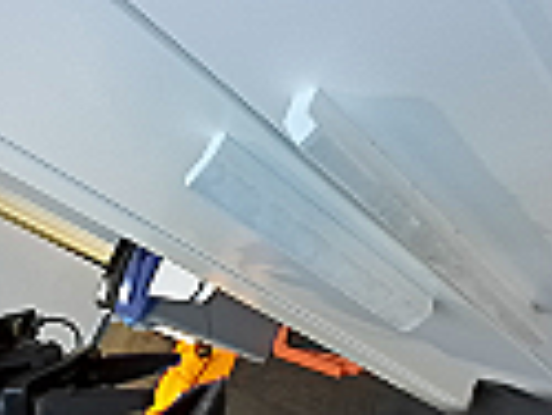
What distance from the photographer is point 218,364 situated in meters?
1.914

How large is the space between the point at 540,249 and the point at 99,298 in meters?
1.822

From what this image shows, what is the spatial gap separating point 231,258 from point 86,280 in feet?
6.553

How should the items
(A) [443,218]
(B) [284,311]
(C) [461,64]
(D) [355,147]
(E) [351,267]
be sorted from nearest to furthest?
(C) [461,64], (D) [355,147], (A) [443,218], (E) [351,267], (B) [284,311]

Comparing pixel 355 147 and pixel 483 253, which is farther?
pixel 483 253

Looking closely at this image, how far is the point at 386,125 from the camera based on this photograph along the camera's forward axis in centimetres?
15.4

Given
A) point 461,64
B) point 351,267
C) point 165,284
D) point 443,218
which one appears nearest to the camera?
point 461,64

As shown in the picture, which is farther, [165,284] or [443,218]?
[165,284]

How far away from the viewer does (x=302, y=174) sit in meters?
0.206

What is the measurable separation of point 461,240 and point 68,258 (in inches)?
89.00

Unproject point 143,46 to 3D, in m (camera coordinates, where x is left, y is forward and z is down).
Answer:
(0.057, 0.168, -0.070)

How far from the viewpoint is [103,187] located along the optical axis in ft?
1.218

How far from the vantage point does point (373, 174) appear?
14.9 cm

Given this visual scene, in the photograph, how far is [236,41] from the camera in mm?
146

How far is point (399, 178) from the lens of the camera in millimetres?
173

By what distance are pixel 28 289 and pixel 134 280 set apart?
865mm

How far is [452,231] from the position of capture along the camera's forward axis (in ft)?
0.647

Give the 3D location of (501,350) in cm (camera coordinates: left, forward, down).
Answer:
(-20.7, 34.9, 13.2)

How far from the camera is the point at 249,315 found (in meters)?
1.609

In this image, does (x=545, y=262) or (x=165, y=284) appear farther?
(x=165, y=284)

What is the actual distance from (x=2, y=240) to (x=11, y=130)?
1.992 m

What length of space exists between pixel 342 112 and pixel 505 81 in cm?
5.8

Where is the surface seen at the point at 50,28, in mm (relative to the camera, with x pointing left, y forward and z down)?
(106, 182, -84)
